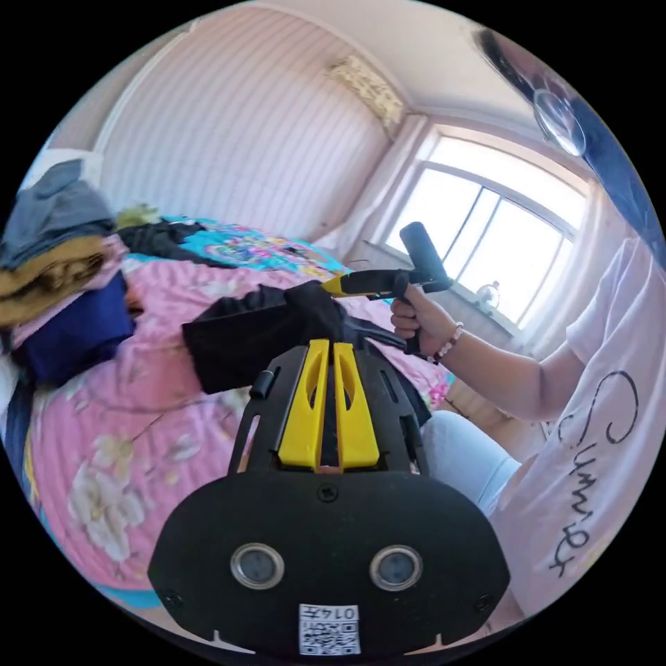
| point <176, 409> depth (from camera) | 0.317 m. |
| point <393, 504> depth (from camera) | 0.043 m. |
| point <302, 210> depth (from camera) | 2.630 m. |
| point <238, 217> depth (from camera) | 2.146 m. |
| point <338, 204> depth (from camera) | 2.862 m. |
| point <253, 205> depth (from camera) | 2.159 m. |
